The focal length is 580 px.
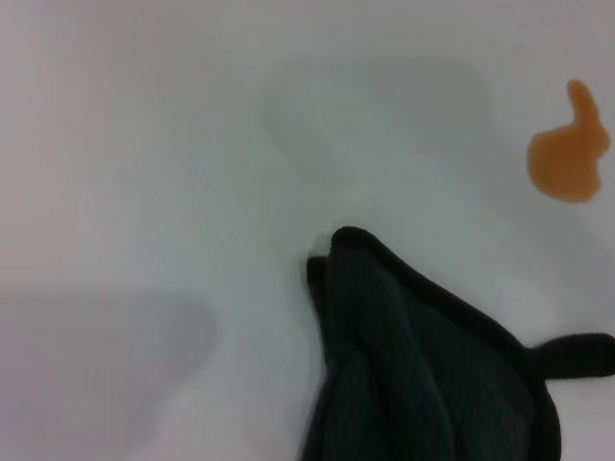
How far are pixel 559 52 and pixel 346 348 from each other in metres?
0.195

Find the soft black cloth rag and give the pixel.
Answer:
(423,365)

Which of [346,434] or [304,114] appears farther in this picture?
[304,114]

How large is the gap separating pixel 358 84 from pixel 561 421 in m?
0.155

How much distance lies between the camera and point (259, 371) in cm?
19.5

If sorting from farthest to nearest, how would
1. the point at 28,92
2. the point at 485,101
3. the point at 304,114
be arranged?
the point at 485,101, the point at 304,114, the point at 28,92

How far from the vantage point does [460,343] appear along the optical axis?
21.4cm

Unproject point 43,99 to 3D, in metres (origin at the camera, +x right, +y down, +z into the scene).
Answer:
(-0.090, -0.047, 0.207)

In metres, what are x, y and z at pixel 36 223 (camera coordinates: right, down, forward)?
(-0.086, -0.003, 0.191)

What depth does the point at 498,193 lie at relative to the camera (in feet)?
0.824

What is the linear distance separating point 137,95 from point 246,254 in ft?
0.239

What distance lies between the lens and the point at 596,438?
222 millimetres

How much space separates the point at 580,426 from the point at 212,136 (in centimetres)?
17.6

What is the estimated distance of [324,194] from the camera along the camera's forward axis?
227mm

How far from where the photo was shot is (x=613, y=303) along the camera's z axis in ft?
0.812

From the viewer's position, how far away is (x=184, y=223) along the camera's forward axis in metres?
0.206

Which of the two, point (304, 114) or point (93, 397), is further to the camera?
point (304, 114)

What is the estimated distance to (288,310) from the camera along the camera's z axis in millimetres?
205
